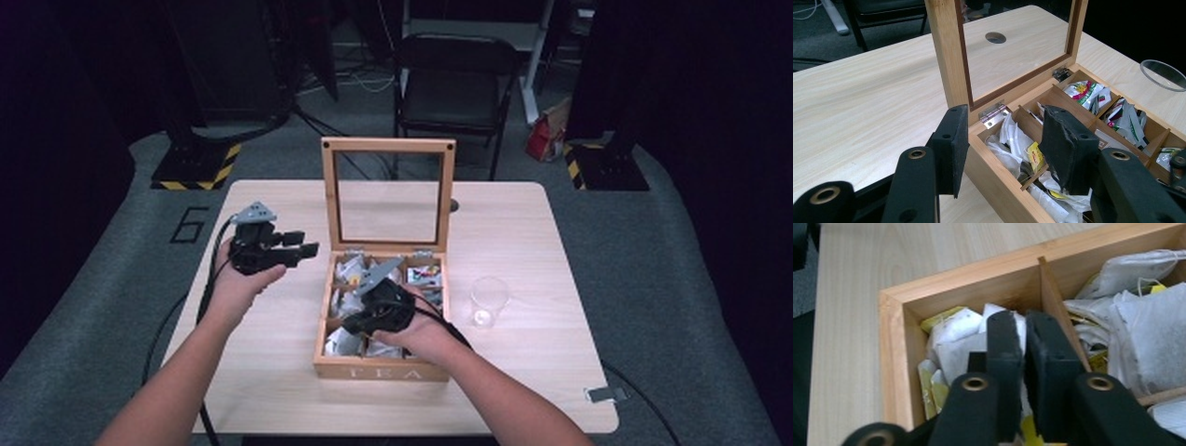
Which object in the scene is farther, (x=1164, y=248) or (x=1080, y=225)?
(x=1080, y=225)

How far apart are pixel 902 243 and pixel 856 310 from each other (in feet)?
0.231

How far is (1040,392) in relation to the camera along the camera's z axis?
3.06 inches

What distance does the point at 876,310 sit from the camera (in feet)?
0.770

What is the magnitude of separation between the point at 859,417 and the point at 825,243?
0.564 feet

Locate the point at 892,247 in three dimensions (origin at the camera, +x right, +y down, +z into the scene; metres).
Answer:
(-0.085, -0.076, 0.260)

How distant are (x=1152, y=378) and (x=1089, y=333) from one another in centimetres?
3.4

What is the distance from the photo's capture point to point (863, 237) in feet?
0.889

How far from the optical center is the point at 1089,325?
0.451 ft

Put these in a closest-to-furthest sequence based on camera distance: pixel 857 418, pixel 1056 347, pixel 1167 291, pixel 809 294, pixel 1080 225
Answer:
pixel 1056 347 < pixel 1167 291 < pixel 857 418 < pixel 1080 225 < pixel 809 294

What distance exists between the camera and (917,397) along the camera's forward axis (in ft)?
0.416

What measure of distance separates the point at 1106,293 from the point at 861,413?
0.167 m

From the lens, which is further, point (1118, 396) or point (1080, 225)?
point (1080, 225)

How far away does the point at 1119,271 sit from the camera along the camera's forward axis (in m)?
0.132

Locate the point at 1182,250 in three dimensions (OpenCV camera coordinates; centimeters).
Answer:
(9.1, -4.0, 13.8)

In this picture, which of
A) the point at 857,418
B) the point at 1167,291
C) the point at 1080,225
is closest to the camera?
the point at 1167,291

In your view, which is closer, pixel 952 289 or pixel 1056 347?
pixel 1056 347

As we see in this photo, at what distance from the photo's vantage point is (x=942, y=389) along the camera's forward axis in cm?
13.7

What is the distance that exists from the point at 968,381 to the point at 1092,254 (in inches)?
3.82

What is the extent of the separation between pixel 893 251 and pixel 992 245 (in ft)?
0.284

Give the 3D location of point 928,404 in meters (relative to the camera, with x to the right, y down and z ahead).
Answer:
(-0.026, 0.029, 0.130)

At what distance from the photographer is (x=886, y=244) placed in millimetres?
263

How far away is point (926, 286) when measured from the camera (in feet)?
0.467
